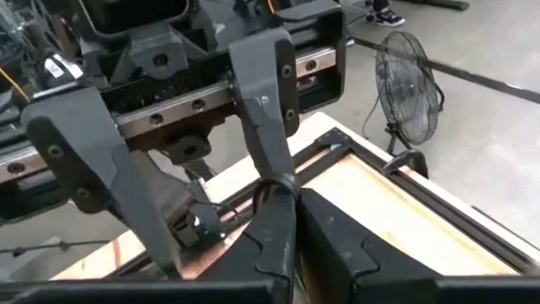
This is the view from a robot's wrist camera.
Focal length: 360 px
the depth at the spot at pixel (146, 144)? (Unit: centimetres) Close to 16.9 centimetres.
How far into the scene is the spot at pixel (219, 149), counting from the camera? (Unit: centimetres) About 244.4 centimetres.
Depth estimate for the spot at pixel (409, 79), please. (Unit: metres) 1.688 metres.
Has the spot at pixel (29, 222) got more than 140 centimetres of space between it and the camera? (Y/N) Y
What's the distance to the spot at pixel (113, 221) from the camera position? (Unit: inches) It's about 86.0 inches away.
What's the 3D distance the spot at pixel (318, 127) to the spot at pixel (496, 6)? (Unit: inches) ~101.8 inches
